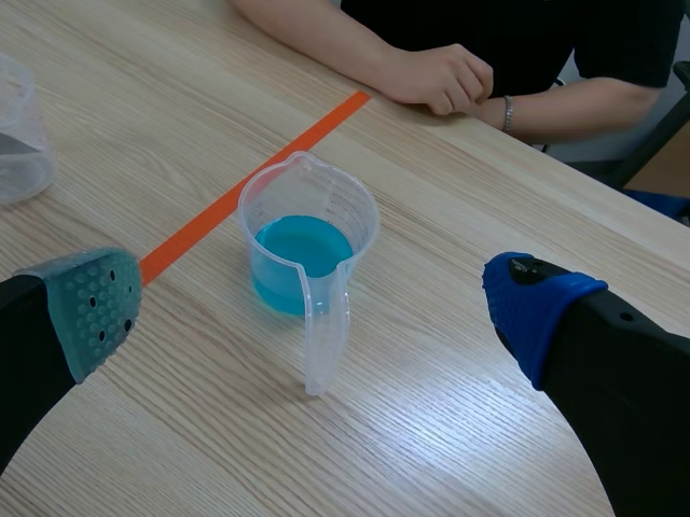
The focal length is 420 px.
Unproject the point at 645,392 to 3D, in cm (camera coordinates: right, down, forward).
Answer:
(4.7, 2.2, 6.7)

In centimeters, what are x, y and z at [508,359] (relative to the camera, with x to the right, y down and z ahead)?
(12.7, 8.3, 34.1)

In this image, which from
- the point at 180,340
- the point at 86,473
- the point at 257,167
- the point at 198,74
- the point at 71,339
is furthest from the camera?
the point at 198,74

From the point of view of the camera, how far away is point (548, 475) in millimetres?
293

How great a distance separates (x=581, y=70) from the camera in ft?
1.934

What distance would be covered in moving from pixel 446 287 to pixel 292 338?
0.143 meters

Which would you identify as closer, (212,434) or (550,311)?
(550,311)

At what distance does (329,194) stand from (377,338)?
0.118 meters

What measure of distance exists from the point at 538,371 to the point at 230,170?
1.196 ft

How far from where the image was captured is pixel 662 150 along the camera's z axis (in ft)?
3.493

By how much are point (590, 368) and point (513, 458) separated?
25.9cm

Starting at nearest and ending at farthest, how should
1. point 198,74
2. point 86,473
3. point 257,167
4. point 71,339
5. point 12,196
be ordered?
point 71,339, point 86,473, point 12,196, point 257,167, point 198,74

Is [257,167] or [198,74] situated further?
[198,74]

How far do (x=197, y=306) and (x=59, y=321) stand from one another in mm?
243

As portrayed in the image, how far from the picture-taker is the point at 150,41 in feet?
1.645

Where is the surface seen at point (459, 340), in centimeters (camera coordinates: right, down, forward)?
(8.7, 6.8, 34.3)

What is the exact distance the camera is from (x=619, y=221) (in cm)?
46.5

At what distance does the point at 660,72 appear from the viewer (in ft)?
1.808

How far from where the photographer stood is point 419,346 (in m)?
0.334

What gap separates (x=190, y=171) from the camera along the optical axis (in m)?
0.395

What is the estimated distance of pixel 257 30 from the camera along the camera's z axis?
0.556 meters

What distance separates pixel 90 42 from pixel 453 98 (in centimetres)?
42.7

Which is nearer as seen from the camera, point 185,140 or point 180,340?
point 180,340
